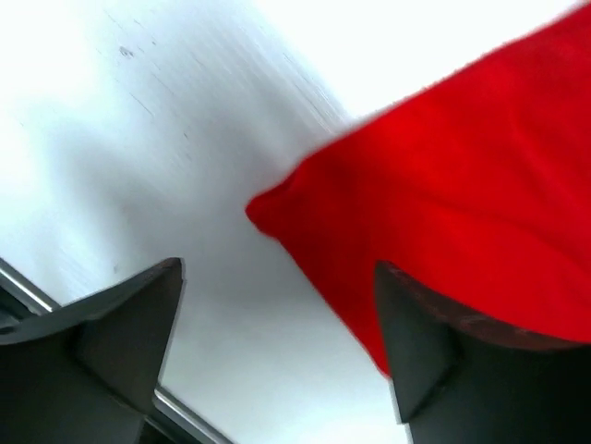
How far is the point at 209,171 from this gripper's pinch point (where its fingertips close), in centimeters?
5.3

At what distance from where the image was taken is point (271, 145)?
156 mm

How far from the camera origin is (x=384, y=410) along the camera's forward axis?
0.214 meters

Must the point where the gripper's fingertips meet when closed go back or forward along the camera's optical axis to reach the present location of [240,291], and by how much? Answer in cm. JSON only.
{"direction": "forward", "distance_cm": 3.9}

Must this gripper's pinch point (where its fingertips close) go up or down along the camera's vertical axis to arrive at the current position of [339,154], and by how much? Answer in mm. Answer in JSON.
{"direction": "up", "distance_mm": 47}

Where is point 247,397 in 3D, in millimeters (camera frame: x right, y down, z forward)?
(-25, 105, 221)

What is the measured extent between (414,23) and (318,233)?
92 millimetres

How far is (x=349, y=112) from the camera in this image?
14.7 cm

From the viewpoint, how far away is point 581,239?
15.8cm

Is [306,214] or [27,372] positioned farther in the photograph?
[306,214]

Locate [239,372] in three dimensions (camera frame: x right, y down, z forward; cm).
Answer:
(-2.9, 8.6, 21.3)

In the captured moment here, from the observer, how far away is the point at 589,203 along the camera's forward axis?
151mm

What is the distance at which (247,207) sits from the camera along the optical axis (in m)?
0.168

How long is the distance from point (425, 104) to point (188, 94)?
0.315 feet

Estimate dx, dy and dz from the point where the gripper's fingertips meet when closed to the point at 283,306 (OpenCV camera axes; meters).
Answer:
(0.003, 0.026, 0.040)

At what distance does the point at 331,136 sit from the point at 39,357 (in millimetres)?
123

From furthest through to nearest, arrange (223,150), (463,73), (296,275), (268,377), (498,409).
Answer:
1. (268,377)
2. (296,275)
3. (223,150)
4. (463,73)
5. (498,409)

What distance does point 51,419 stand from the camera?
73 mm

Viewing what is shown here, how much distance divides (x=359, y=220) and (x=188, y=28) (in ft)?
0.347

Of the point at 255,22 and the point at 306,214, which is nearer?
the point at 255,22

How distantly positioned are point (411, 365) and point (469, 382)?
0.113ft

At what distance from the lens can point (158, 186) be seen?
0.169 meters

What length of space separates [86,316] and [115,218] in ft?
0.337

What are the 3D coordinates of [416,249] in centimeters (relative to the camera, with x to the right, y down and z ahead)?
(5.9, 1.1, 16.8)

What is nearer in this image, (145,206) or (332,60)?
(332,60)

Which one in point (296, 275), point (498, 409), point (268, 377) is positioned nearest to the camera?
point (498, 409)

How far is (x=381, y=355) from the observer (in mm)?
196
